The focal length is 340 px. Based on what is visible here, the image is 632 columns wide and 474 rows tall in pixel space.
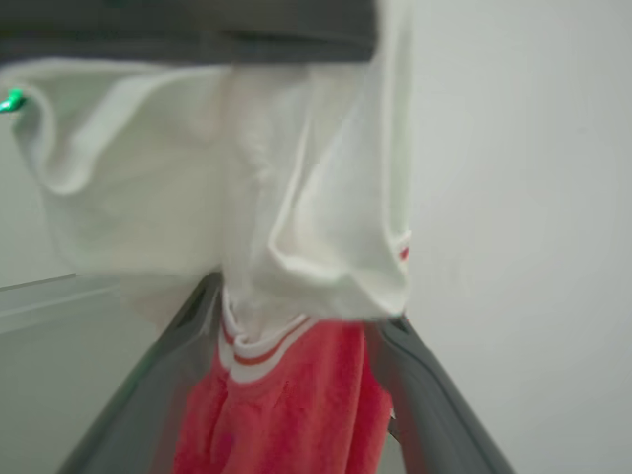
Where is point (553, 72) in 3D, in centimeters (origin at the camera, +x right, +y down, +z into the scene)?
(29.2, -20.2, 43.4)

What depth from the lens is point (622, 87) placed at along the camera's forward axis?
15.40 inches

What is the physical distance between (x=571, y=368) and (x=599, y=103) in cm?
34.1

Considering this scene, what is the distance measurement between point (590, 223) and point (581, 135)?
10.8 centimetres

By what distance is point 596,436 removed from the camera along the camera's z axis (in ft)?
1.451

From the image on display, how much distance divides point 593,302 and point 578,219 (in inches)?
4.24

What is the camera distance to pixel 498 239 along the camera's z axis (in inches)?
18.01

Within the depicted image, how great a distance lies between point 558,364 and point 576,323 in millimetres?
66

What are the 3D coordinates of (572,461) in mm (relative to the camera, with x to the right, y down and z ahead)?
(374, 324, 466)

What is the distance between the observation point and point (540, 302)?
478mm

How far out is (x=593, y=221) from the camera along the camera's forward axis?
0.427m

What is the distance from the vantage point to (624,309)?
41.1 cm

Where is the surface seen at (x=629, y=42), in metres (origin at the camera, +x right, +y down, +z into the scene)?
(0.344, -0.214, 0.381)

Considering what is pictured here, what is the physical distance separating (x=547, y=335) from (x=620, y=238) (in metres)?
0.157

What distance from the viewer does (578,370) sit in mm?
453

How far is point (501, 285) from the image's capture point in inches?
18.58

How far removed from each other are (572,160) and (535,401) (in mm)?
348

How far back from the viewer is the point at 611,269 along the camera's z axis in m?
0.417
